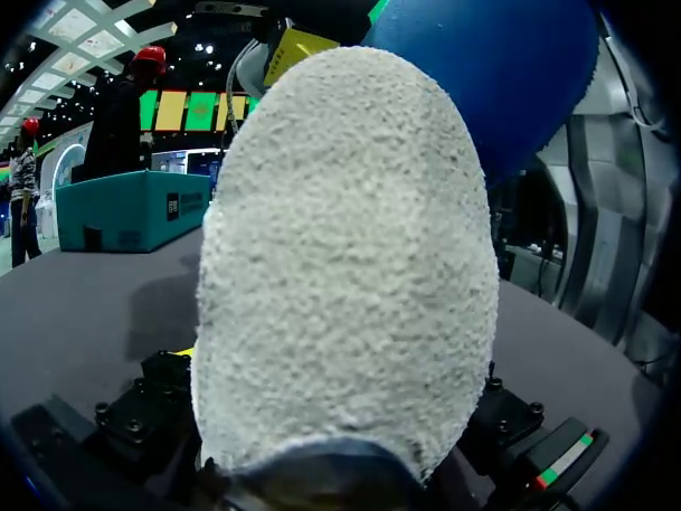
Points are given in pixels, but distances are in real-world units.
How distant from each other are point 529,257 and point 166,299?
127.6 centimetres

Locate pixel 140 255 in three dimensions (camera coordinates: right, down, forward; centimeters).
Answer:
(-32.8, -0.1, 28.7)

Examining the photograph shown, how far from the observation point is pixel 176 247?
1.152 ft

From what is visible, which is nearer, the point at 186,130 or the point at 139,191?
the point at 139,191

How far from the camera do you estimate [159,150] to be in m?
3.640

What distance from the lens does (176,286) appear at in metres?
0.214

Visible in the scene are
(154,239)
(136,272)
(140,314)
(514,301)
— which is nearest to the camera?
(140,314)

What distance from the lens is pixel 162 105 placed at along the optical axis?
3267 mm

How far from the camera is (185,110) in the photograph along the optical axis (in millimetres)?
3581

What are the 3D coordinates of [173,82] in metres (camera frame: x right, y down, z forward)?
(-3.524, -3.798, 3.090)

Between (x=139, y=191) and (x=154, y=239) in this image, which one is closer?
(x=139, y=191)

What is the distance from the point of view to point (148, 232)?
297mm

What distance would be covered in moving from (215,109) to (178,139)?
103.6cm

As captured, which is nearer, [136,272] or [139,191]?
[136,272]

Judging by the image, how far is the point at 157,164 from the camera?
3.680 m

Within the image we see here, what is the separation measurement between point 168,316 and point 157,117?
581.2 cm

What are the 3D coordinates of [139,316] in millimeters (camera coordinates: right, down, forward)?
(-173, 53, 145)

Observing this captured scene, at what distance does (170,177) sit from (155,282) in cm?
26.0

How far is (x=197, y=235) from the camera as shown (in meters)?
0.453

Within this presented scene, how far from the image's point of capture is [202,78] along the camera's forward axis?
3434 millimetres

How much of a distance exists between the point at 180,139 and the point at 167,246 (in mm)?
5242

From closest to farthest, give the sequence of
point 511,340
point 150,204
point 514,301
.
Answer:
point 511,340, point 514,301, point 150,204

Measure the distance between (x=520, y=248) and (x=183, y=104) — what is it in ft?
19.536
